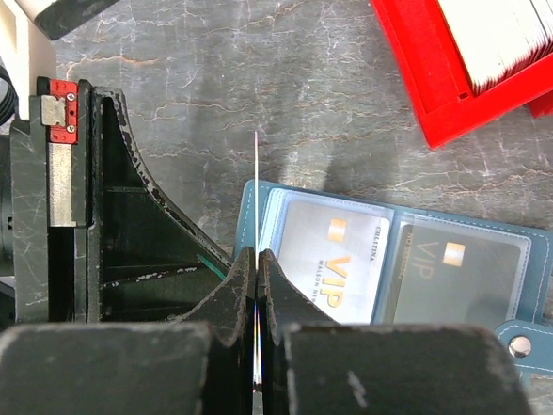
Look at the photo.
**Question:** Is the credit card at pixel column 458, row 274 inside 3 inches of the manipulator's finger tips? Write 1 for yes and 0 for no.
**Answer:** 0

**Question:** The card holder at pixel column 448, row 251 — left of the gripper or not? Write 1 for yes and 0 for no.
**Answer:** 0

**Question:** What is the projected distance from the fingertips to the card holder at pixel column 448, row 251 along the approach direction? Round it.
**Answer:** roughly 1 inch

